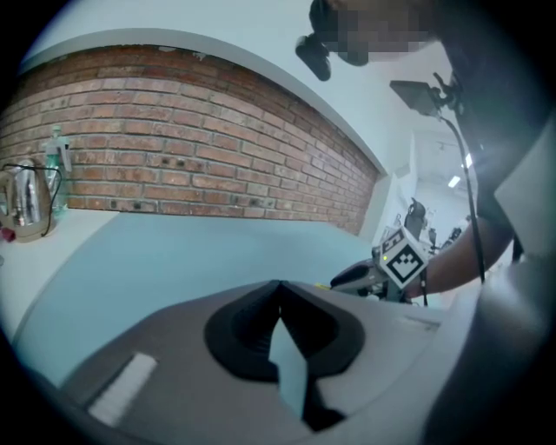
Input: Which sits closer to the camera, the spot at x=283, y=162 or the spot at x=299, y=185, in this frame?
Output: Weighing the spot at x=283, y=162 against the spot at x=299, y=185 for camera distance, the nearer is the spot at x=283, y=162.
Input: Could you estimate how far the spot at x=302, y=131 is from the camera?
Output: The spot at x=302, y=131 appears at a camera distance of 62.6 centimeters.
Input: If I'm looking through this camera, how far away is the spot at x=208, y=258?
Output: The spot at x=208, y=258 sits 29.1 centimeters from the camera.
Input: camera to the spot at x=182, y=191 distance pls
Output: From the look of it, the spot at x=182, y=191 is 43.9 centimeters from the camera.
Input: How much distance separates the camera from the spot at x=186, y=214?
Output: In camera coordinates, the spot at x=186, y=214 has a depth of 47.3 centimeters.
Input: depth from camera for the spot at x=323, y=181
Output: Along the camera's viewing axis, the spot at x=323, y=181 is 83.2 centimeters out.
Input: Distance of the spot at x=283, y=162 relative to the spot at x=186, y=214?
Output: Between the spot at x=186, y=214 and the spot at x=283, y=162, the distance is 50.4 centimeters.
